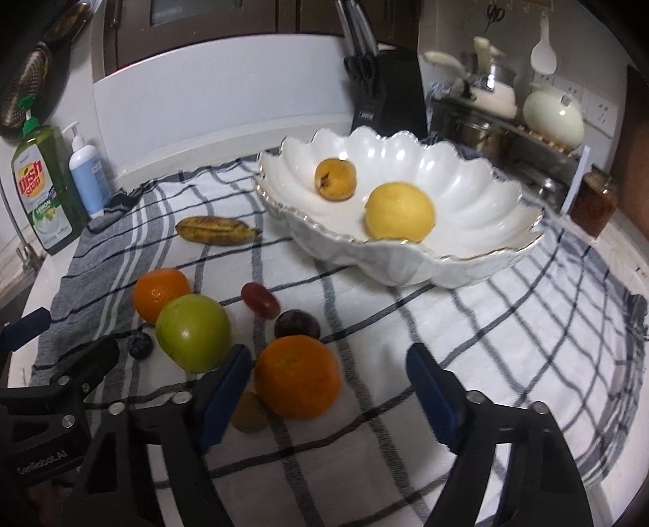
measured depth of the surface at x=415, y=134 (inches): 18
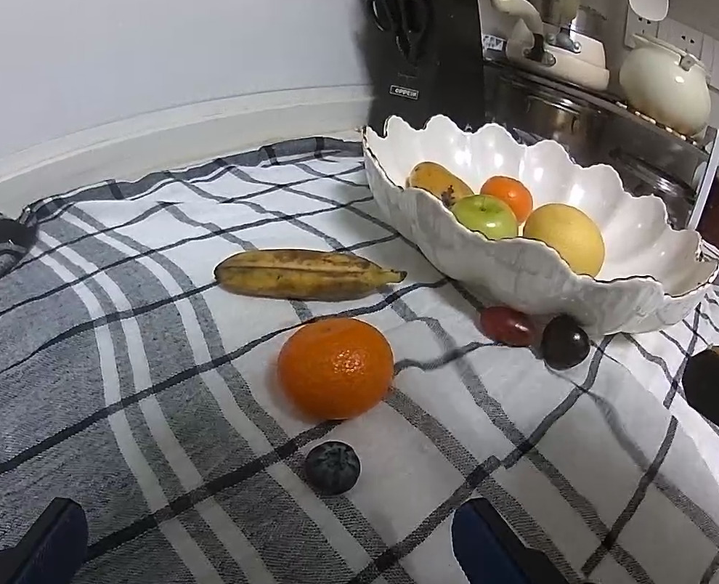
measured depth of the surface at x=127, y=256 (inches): 11
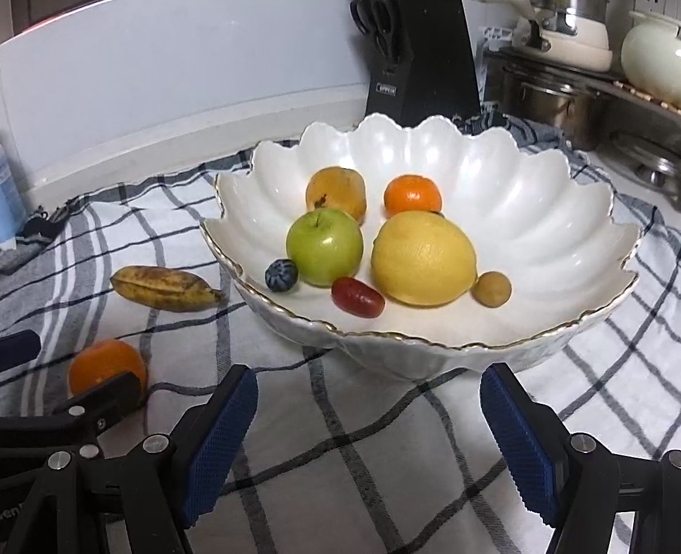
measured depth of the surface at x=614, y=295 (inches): 5
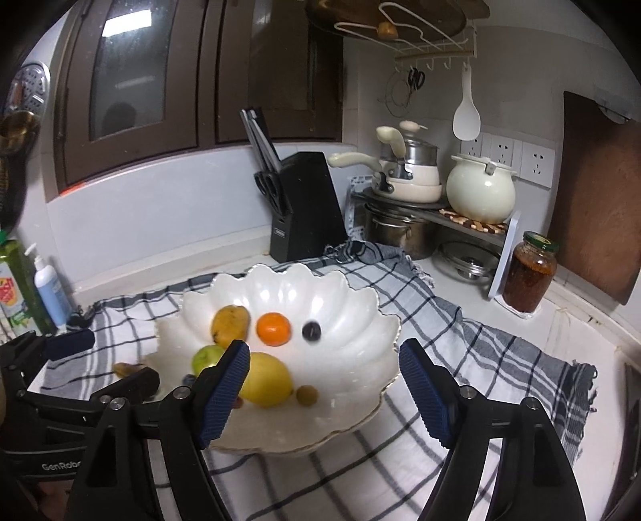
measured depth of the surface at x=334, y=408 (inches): 9
